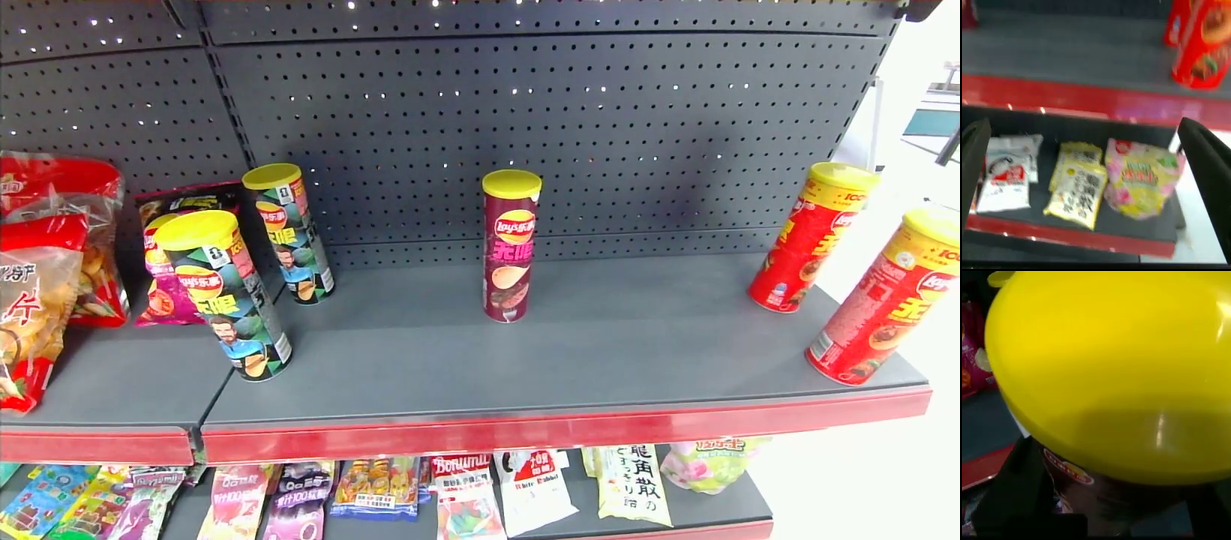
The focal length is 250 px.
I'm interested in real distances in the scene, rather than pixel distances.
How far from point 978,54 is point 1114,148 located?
1.141 ft

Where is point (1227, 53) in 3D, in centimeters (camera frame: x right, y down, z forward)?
(15.0, -9.3, 30.7)

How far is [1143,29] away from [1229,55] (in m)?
0.229

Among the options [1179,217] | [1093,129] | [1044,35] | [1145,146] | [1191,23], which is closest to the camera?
[1191,23]

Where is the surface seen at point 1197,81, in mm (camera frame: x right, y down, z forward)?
(126, -66, 331)

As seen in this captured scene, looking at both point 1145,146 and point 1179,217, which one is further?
point 1179,217

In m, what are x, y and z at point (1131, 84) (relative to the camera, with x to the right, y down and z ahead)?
(0.045, -0.065, 0.331)

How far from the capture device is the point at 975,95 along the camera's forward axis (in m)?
0.320

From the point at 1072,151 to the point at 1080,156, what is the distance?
0.108 ft

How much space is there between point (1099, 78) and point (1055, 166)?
46.1 cm

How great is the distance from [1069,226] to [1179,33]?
48.3cm

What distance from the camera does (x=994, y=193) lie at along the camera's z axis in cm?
62.4

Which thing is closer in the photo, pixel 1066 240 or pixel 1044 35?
pixel 1044 35

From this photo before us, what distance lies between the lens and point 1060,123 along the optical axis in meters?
0.768

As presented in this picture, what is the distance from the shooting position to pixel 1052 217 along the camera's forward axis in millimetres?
626

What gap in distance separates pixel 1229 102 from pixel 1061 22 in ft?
1.161

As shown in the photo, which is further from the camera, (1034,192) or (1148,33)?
(1034,192)

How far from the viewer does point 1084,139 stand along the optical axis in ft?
2.650

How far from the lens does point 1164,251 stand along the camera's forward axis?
646 mm

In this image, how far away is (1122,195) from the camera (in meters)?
0.628

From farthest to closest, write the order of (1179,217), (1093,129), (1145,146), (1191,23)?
(1179,217) → (1093,129) → (1145,146) → (1191,23)

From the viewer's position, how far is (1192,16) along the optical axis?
302 mm

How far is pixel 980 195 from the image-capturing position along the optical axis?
62.3 cm
